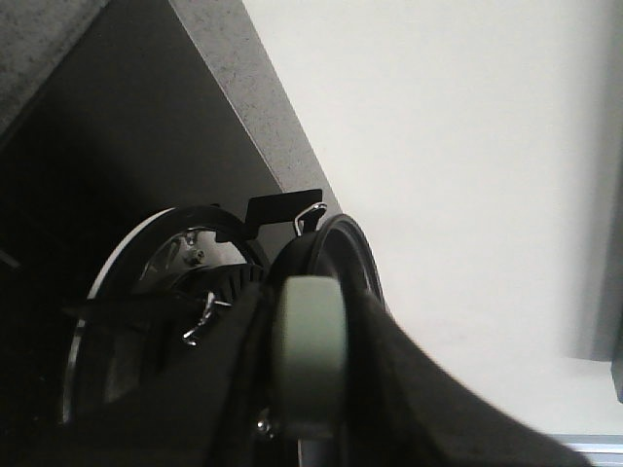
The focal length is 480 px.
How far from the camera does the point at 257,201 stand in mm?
299

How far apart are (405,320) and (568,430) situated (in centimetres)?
55.2

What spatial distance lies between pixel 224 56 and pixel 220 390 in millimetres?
315

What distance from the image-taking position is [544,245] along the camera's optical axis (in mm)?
565

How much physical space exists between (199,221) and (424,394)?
0.203 meters

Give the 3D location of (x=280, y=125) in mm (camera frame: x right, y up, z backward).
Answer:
(-28, 78, -429)

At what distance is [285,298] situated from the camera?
10.4 centimetres

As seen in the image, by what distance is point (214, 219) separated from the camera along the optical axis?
0.271 metres

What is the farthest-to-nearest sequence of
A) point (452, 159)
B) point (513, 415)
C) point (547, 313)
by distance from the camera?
point (513, 415) → point (547, 313) → point (452, 159)

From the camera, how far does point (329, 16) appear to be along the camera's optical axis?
1.251 ft

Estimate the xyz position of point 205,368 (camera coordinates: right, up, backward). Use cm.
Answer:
(-1.7, -2.5, -7.8)

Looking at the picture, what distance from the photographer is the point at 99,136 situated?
221 mm

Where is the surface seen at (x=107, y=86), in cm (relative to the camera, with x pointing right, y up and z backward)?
(-9.8, 6.0, -23.0)

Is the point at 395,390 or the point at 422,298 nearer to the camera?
the point at 395,390

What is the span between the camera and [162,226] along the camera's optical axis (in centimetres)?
23.0

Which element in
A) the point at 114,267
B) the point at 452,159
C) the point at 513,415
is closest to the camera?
the point at 114,267

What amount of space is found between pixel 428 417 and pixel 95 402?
0.159 m

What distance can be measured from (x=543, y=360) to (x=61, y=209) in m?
0.805

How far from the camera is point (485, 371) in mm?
857

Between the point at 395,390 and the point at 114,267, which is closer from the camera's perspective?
the point at 395,390

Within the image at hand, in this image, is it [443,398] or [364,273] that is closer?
[443,398]

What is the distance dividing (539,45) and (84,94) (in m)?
0.330

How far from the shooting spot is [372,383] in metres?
0.083
